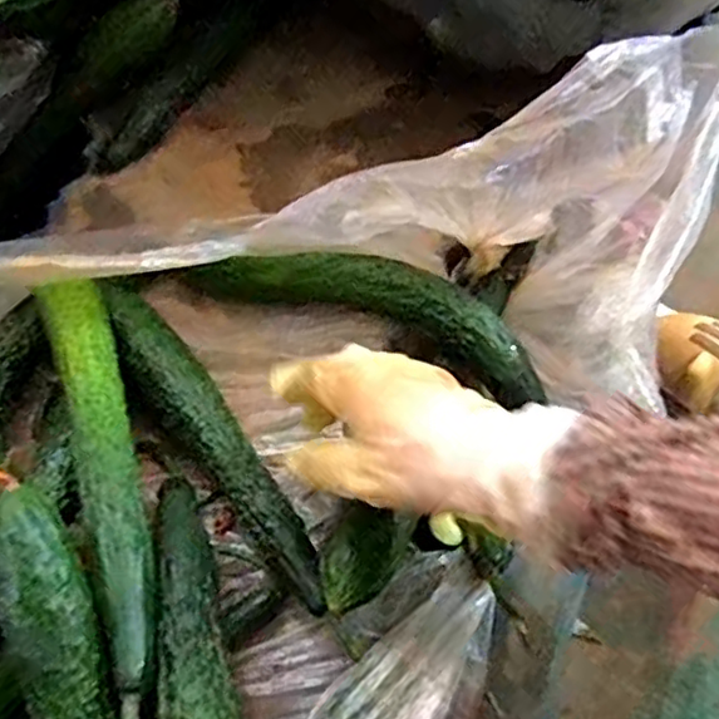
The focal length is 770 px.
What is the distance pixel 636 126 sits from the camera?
419mm

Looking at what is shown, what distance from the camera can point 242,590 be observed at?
1.390 ft

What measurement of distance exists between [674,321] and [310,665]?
0.386 metres

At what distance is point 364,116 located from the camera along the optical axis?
597mm

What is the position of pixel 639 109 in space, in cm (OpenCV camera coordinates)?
(15.4, -13.7, 41.5)

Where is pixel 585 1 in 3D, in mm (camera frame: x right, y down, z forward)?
(147, -232, 491)

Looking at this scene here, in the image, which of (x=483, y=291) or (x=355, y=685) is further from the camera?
(x=483, y=291)

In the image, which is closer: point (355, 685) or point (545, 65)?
point (355, 685)

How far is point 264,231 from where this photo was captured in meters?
0.432

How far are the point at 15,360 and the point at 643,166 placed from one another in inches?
15.52

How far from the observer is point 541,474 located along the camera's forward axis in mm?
298

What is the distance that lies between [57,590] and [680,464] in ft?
0.891

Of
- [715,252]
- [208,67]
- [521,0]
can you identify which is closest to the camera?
[521,0]

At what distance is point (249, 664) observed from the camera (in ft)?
1.326

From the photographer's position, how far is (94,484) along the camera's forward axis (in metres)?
0.382

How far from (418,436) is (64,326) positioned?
0.747ft

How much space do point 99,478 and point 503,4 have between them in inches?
15.55

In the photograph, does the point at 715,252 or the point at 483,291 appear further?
the point at 715,252

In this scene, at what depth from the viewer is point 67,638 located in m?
0.345

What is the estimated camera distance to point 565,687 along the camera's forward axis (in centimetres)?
53.0

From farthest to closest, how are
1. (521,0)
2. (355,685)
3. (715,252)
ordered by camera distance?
1. (715,252)
2. (521,0)
3. (355,685)

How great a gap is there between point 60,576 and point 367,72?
414 millimetres

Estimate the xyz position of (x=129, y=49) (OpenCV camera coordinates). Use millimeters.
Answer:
(-167, -226, 560)
